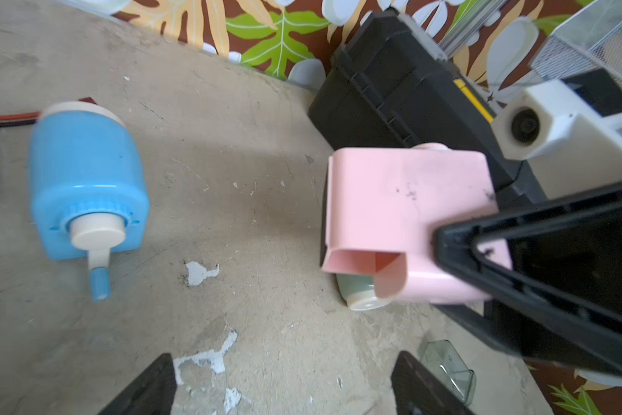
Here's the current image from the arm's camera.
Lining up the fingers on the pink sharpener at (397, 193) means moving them 52 mm right and 46 mm up.
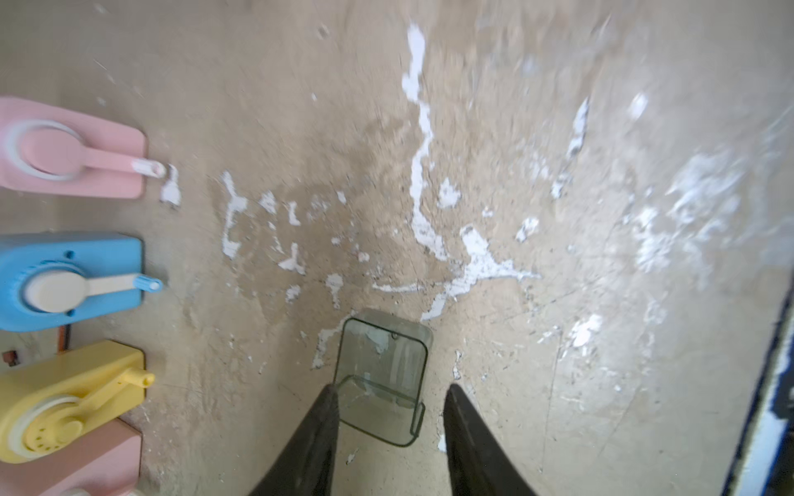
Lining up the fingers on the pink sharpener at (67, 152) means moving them 212 mm left and 56 mm up.
